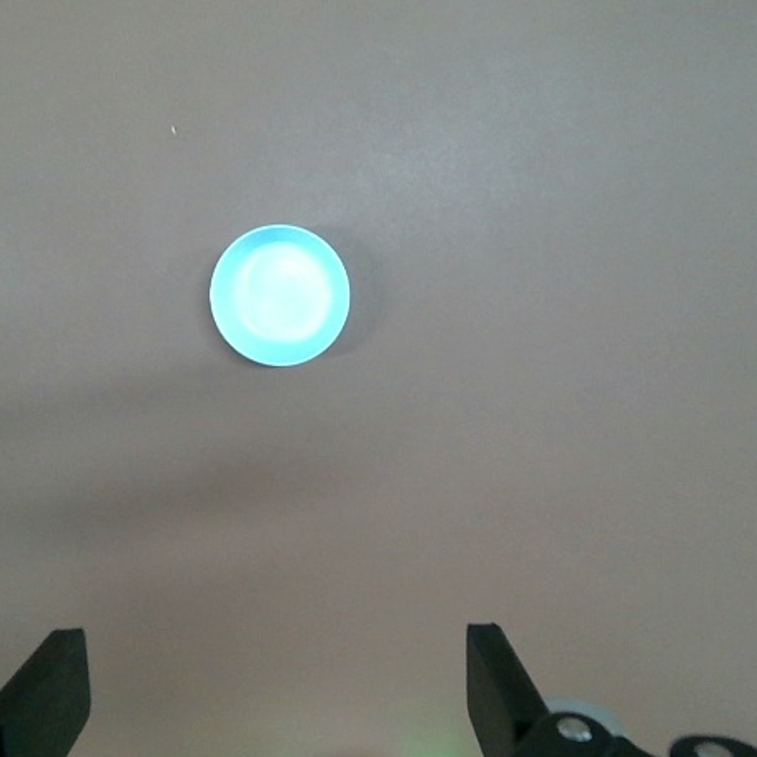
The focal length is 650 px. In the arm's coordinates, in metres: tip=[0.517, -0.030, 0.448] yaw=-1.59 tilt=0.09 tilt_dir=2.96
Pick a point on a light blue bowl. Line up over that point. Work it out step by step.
Light blue bowl: pixel (280, 283)
Spot straight below the gripper: (310, 369)
Error right in the picture ≈ -0.026 m
Error up in the picture ≈ 0.081 m
Picture right, in the arm's axes = (cos(yaw), sin(yaw)) = (cos(-1.59), sin(-1.59)) = (-0.019, -1.000)
Picture up, in the arm's axes = (-sin(yaw), cos(yaw)) = (1.000, -0.019)
Move = error right * picture right + error up * picture up = -0.026 * (-0.019, -1.000) + 0.081 * (1.000, -0.019) = (0.081, 0.024) m
Goal = tip + move = (0.517, -0.030) + (0.081, 0.024) = (0.598, -0.006) m
Distance to move = sqrt(0.081^2 + 0.024^2) = 0.084 m
Lined up to begin with (within 0.02 m)? 0.084 >= 0.02, so no
